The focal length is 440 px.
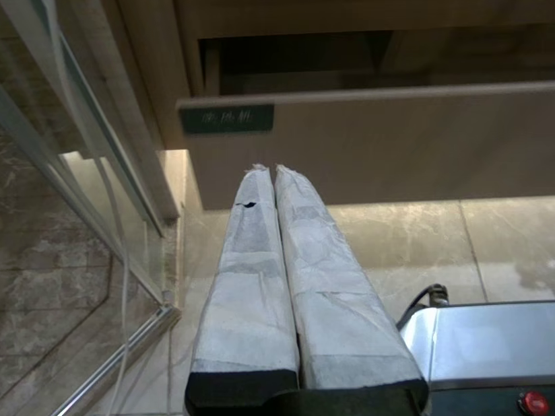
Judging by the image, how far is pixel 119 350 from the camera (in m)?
0.699

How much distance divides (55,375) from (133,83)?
1.640 ft

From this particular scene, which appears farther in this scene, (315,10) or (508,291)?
(508,291)

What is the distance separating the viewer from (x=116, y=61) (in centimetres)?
44.5

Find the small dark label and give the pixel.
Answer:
(227, 118)

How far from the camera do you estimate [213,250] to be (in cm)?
82.9

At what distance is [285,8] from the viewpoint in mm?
477

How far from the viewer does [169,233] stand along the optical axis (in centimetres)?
79.8

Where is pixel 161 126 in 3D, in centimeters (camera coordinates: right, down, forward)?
(-17.7, -12.4, 63.7)

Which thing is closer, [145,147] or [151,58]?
[151,58]

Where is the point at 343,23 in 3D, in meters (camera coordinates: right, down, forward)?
(0.074, -0.215, 0.510)

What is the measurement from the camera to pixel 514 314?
585mm

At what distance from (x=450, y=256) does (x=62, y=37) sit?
30.85 inches

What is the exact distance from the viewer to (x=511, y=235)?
918 millimetres

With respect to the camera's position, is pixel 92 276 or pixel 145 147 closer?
pixel 145 147

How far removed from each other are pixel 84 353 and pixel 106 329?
50 millimetres

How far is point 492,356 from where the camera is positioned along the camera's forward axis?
555 millimetres

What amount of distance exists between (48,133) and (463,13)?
472mm
